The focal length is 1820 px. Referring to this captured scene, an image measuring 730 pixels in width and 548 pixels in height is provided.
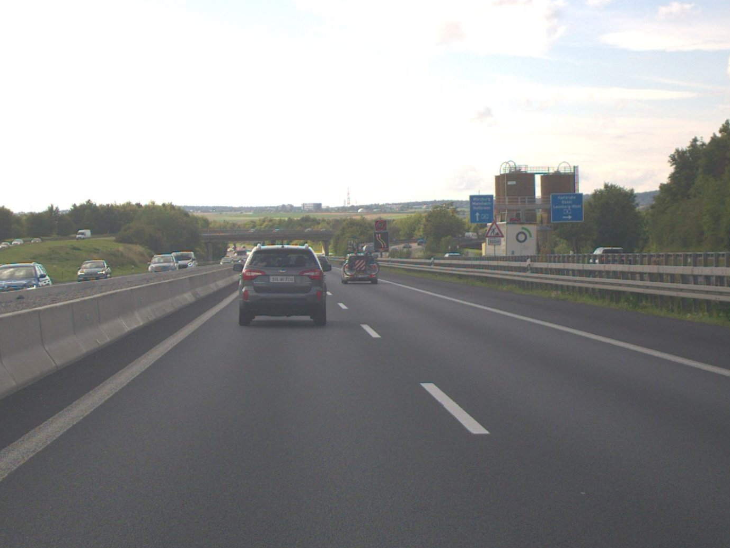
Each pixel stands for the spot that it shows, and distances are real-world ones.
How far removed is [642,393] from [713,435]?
4.31 metres

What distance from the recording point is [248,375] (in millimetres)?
22687

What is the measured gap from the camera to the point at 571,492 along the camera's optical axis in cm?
1185

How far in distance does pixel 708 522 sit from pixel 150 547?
322cm

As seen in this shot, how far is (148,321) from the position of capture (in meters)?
34.8

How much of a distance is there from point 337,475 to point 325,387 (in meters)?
8.08

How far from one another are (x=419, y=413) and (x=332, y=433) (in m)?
2.08

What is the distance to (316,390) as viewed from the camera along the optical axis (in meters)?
20.2

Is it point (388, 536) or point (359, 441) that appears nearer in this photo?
point (388, 536)

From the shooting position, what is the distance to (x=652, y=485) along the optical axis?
12037mm

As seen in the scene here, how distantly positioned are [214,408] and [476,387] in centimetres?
383

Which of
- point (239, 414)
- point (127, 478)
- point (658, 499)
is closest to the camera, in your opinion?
point (658, 499)

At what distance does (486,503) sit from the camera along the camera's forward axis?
1117cm

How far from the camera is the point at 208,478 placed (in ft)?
40.1

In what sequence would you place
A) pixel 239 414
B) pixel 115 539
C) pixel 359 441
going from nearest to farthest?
pixel 115 539, pixel 359 441, pixel 239 414

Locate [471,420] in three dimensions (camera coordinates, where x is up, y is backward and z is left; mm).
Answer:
(-1339, -16738, -972)

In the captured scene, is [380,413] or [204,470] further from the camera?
[380,413]

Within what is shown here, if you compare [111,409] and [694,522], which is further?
[111,409]

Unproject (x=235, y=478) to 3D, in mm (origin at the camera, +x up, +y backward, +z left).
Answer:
(-1381, -12350, 879)

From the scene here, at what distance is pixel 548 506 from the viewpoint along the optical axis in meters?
11.1

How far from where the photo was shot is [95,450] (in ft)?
46.5

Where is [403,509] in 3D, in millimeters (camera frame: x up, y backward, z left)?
(-1397, -10852, -231)

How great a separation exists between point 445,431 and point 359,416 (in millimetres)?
1578
